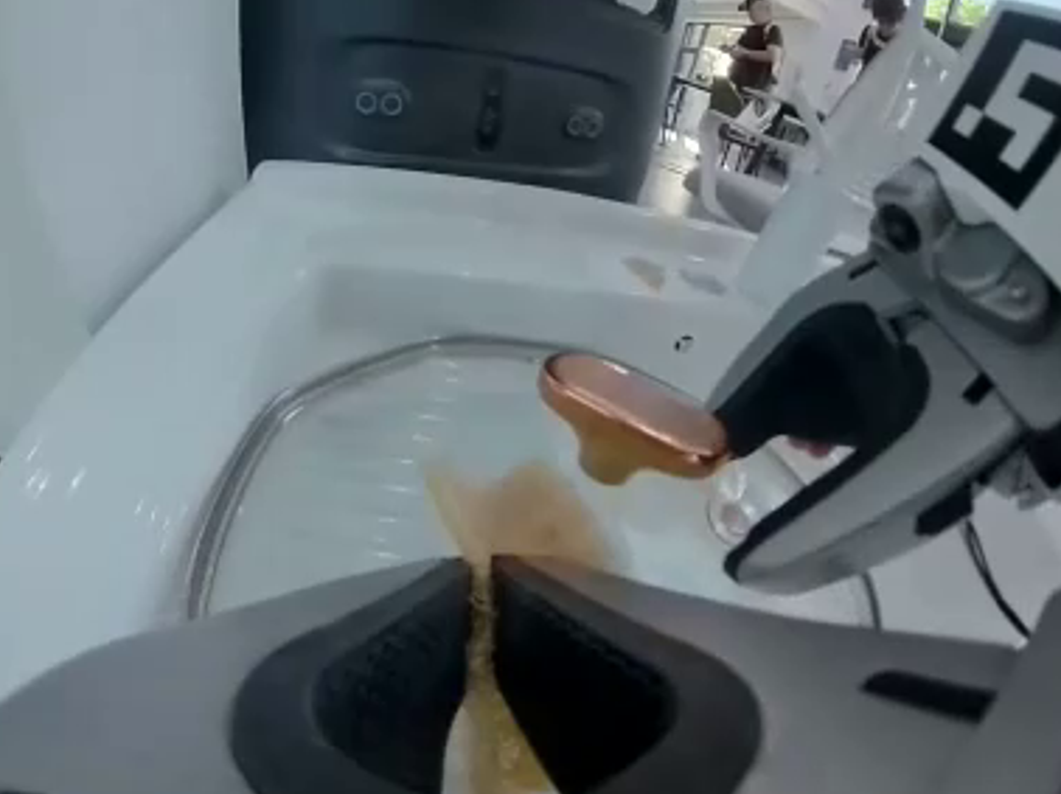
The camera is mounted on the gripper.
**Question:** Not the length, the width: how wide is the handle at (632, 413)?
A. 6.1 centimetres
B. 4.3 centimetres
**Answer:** B

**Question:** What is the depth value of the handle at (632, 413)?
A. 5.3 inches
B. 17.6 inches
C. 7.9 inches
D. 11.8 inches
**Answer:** A

